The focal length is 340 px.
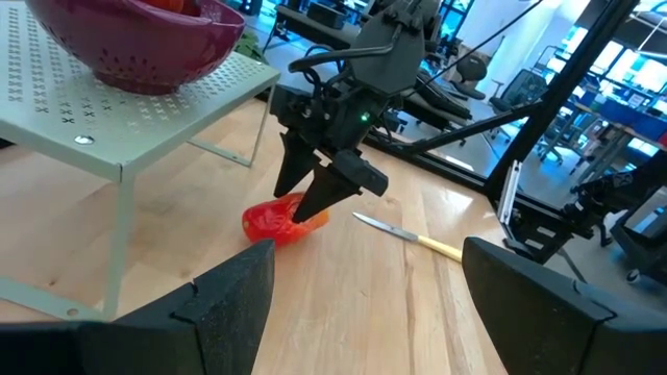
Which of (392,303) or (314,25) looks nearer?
(392,303)

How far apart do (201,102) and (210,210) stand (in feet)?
0.53

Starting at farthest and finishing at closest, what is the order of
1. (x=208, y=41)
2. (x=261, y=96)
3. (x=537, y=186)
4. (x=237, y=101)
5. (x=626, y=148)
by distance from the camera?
(x=626, y=148) → (x=537, y=186) → (x=261, y=96) → (x=237, y=101) → (x=208, y=41)

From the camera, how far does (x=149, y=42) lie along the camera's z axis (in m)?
0.21

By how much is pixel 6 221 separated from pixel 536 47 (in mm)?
5251

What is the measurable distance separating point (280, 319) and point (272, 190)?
21.7 cm

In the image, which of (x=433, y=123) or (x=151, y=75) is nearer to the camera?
(x=151, y=75)

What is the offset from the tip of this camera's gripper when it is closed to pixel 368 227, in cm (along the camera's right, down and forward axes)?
(3.8, 3.5, 39.5)

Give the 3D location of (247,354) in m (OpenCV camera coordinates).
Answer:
(-0.022, 0.041, 0.083)

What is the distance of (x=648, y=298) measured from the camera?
270.5 centimetres

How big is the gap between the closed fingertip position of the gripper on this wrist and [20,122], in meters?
0.20

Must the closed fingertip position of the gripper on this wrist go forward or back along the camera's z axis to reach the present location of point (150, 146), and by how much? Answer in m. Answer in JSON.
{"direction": "forward", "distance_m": 0.099}

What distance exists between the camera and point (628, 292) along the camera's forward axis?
2.67 meters

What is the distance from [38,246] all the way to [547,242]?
3.119 ft

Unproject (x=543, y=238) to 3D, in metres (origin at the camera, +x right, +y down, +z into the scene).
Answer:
(0.511, 0.115, 0.824)

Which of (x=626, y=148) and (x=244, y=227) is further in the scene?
(x=626, y=148)

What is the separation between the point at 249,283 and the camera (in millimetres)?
83

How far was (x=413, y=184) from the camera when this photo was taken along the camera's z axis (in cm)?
70.1

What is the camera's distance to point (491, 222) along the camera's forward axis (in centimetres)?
69.3

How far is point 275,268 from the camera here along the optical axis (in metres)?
0.37

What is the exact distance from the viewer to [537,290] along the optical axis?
0.07m

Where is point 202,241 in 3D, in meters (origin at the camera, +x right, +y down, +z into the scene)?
(-0.144, 0.054, 0.364)

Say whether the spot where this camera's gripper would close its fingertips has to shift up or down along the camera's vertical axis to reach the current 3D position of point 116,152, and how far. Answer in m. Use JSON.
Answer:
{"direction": "up", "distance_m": 0.041}

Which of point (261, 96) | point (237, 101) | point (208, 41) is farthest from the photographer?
point (261, 96)

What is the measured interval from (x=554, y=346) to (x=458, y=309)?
395 millimetres

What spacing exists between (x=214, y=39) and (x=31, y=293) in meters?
0.24

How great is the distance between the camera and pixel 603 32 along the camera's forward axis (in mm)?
634
